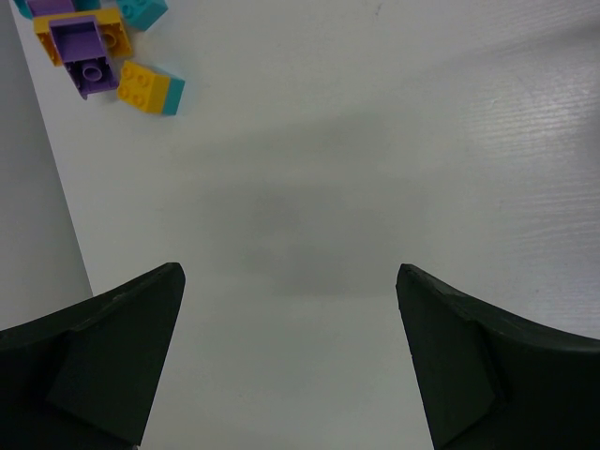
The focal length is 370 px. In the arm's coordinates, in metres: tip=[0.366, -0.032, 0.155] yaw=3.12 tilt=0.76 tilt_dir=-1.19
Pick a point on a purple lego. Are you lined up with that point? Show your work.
Purple lego: pixel (76, 37)
Spot straight below the gripper: (363, 214)
Gap right in the picture ≈ -0.202 m
Gap up in the picture ≈ 0.134 m
Picture right, in the arm's axes = (cos(yaw), sin(yaw)) = (cos(3.12), sin(3.12)) = (-1.000, 0.022)
Picture up, in the arm's axes = (-sin(yaw), cos(yaw)) = (-0.022, -1.000)
Move = gap right · picture right + gap up · picture up = -0.202 · (-1.000, 0.022) + 0.134 · (-0.022, -1.000) = (0.199, -0.138) m
Target = tip + move = (0.366, -0.032) + (0.199, -0.138) = (0.565, -0.170) m
Length of the move = √(0.199² + (-0.138)²) = 0.242 m
Lined up (within 0.02 m)? 0.242 ≥ 0.02, so no
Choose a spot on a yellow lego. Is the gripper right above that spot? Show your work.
Yellow lego: pixel (142, 89)
Spot straight below the gripper: (363, 214)
Gap right in the picture ≈ -0.169 m
Gap up in the picture ≈ 0.099 m
Picture right, in the arm's axes = (cos(yaw), sin(yaw)) = (cos(3.12), sin(3.12)) = (-1.000, 0.022)
Picture up, in the arm's axes = (-sin(yaw), cos(yaw)) = (-0.022, -1.000)
Move = gap right · picture right + gap up · picture up = -0.169 · (-1.000, 0.022) + 0.099 · (-0.022, -1.000) = (0.167, -0.103) m
Target = tip + move = (0.366, -0.032) + (0.167, -0.103) = (0.533, -0.135) m
Length of the move = √(0.167² + (-0.103)²) = 0.196 m
Lined up (within 0.02 m)? 0.196 ≥ 0.02, so no
